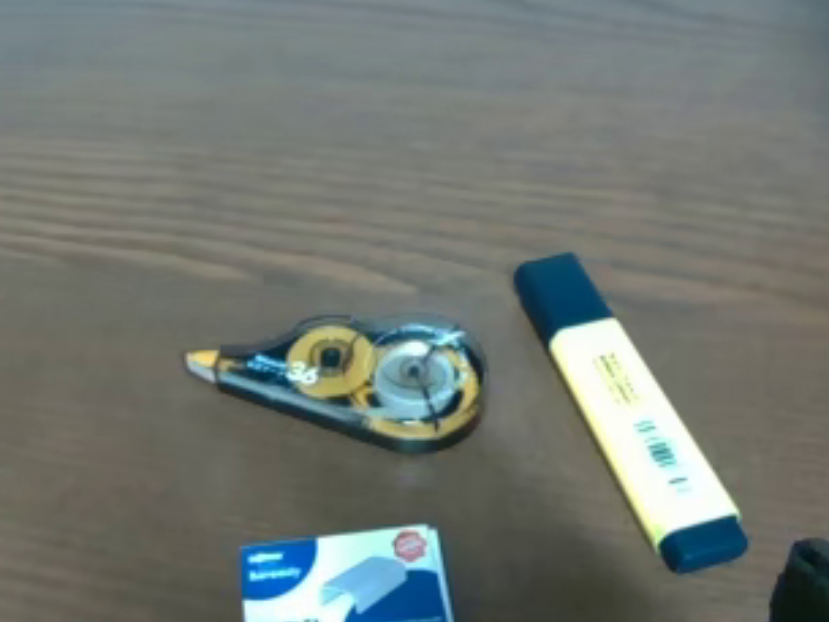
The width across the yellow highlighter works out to 2.4 cm.
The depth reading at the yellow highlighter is 23.9 cm.
